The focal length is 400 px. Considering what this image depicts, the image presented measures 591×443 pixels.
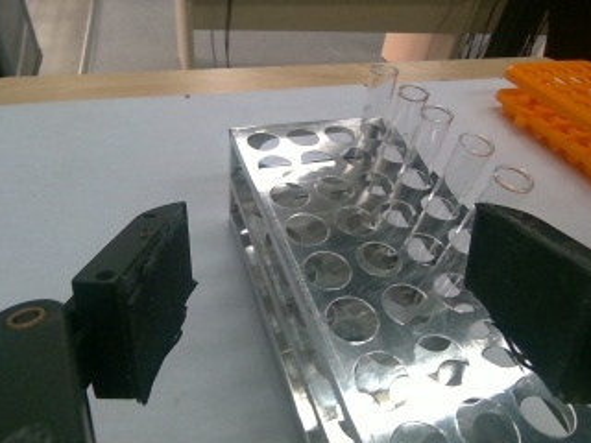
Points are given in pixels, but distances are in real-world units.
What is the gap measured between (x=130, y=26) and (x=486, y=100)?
2.379 m

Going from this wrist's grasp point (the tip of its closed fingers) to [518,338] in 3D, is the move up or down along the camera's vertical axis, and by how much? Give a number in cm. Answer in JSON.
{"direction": "down", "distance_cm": 2.3}

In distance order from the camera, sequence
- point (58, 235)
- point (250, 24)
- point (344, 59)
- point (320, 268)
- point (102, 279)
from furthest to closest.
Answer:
1. point (344, 59)
2. point (250, 24)
3. point (58, 235)
4. point (320, 268)
5. point (102, 279)

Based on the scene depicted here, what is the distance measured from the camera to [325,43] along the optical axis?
7.782 ft

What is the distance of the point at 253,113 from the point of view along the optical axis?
38.6 centimetres

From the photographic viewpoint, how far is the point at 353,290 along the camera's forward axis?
15.4 centimetres

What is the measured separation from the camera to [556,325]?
7.5cm

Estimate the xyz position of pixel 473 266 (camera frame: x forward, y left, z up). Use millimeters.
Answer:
(99, -44, -11)

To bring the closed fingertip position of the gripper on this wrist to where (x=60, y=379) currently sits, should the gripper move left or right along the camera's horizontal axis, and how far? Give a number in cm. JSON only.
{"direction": "left", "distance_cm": 3.8}

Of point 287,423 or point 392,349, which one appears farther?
point 287,423

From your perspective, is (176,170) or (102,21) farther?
(102,21)

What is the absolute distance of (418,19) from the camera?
1608 millimetres

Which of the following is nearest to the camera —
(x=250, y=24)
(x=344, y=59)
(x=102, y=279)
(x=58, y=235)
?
(x=102, y=279)

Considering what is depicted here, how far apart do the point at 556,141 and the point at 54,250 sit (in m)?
0.432

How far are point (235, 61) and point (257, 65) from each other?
117 mm

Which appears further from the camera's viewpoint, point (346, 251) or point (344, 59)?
point (344, 59)

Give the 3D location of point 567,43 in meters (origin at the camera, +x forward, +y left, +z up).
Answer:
(1.277, -0.864, 0.565)

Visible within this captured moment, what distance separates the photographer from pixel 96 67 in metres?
1.873

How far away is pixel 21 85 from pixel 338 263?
42.2cm

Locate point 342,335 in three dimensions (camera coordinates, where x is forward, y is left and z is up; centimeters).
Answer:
(14.0, -1.6, -4.0)

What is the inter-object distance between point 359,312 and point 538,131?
358 mm

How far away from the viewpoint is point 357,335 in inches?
5.55

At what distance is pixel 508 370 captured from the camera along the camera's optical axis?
13.9cm

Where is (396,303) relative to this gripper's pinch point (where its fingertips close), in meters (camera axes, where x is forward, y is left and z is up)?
(0.041, -0.030, -0.029)

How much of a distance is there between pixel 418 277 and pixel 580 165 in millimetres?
312

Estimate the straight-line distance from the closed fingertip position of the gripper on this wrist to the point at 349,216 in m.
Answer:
0.075

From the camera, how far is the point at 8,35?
1.309 m
